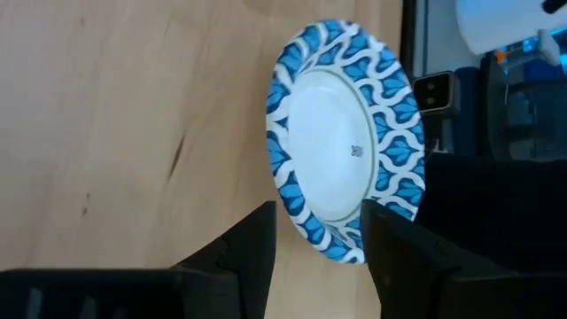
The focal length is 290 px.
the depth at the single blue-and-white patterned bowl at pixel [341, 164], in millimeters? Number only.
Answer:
268
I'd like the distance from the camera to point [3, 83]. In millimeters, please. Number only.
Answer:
127
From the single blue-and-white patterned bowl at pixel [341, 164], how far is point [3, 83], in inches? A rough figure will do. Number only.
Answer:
9
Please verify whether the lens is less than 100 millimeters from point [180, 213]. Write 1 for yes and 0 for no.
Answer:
0
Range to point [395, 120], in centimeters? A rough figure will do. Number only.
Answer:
26
